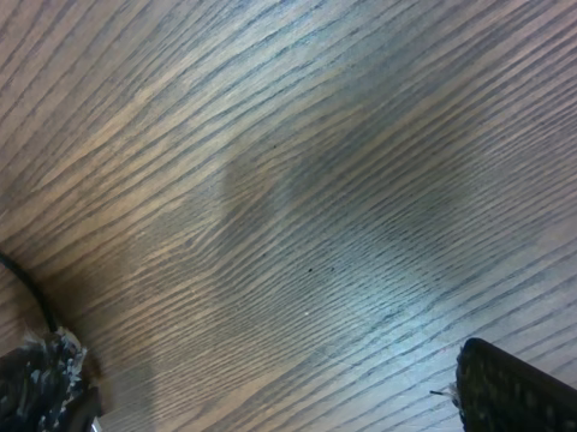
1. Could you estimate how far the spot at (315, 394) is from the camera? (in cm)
~22.8 cm.
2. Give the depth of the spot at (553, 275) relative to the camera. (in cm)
~18.9 cm.
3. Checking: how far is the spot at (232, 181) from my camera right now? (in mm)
~193 mm.
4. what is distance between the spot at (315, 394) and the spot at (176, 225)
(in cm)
~12.7 cm.
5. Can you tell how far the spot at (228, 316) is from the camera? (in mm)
~218 mm.
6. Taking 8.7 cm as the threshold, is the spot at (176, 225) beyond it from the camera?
Yes.
